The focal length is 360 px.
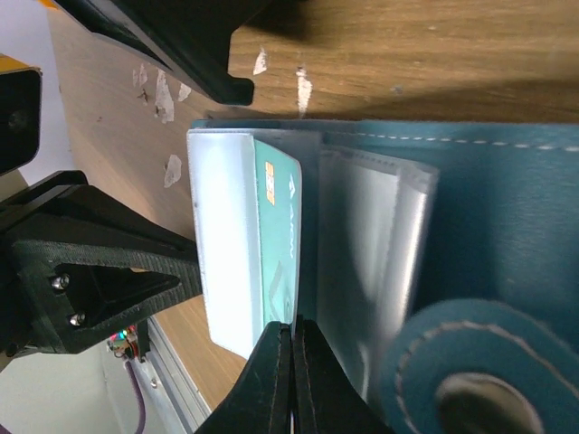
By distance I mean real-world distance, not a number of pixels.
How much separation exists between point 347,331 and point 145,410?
1.339ft

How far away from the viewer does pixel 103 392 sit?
830 mm

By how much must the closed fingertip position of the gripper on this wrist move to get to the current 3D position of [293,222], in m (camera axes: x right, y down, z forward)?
(0.000, -0.032, 0.002)

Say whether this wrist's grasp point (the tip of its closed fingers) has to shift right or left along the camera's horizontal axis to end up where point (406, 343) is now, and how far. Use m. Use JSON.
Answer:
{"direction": "right", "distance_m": 0.027}

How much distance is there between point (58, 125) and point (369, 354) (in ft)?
2.108

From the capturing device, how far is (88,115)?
1.240 feet

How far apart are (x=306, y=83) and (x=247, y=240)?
2.32 inches

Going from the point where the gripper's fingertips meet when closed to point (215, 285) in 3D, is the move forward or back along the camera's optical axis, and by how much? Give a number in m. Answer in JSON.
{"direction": "forward", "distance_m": 0.050}

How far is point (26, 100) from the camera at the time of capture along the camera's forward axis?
0.142 metres

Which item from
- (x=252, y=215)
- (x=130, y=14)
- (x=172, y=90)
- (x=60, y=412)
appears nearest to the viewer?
(x=130, y=14)

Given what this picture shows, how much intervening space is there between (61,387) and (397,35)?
95.4cm

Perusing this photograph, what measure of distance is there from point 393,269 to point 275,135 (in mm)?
54

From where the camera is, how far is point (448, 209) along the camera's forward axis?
7.5 centimetres

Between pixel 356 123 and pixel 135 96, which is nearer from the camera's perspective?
pixel 356 123

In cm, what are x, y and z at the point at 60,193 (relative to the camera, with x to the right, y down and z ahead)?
(-10.8, -1.2, 16.5)

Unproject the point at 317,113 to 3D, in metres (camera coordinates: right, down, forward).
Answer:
(0.007, -0.030, 0.101)

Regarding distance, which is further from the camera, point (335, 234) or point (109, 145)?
point (109, 145)

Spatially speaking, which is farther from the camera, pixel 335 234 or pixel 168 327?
pixel 168 327

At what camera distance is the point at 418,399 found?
0.276ft

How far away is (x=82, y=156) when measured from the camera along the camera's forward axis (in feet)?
1.521

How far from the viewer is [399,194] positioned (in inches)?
3.09

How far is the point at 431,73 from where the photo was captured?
7.3 cm

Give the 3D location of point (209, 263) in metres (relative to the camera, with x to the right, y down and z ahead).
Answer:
(-0.033, 0.018, 0.144)

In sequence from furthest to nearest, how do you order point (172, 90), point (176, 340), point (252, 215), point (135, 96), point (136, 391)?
point (136, 391) → point (176, 340) → point (135, 96) → point (172, 90) → point (252, 215)

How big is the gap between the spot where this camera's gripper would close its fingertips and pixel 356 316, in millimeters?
19

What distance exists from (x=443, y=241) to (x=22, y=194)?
0.185 meters

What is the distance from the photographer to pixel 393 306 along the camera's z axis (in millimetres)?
85
